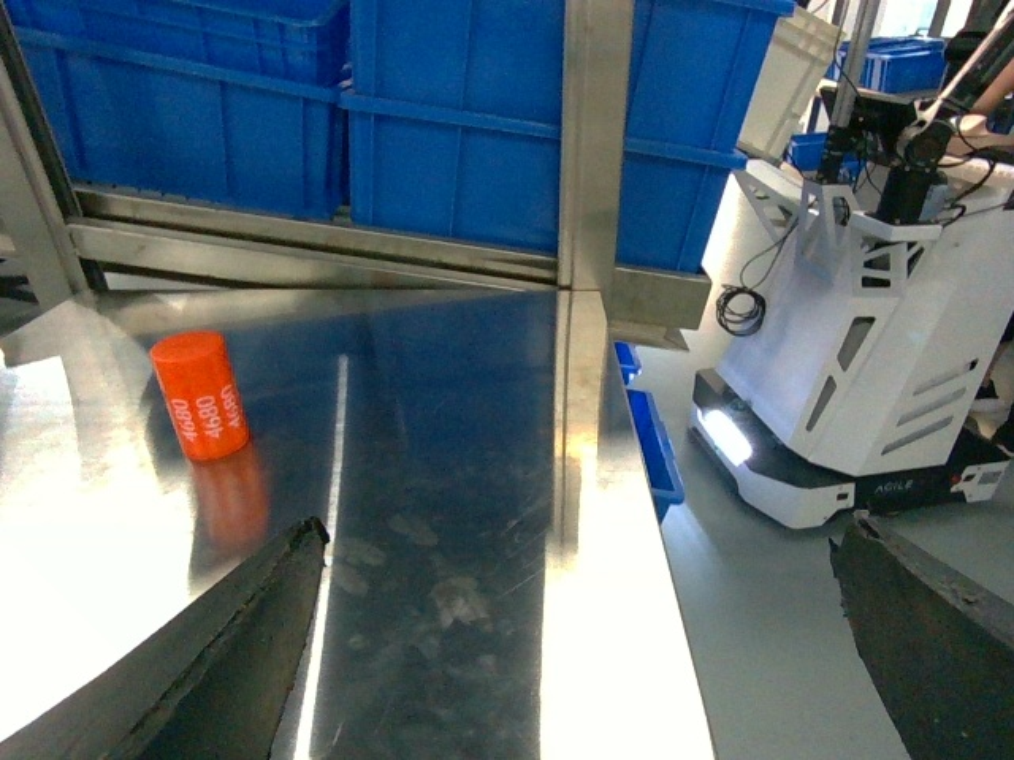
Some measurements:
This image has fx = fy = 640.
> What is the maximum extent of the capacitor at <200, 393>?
9.4 centimetres.
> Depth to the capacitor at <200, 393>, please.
43.3 centimetres.
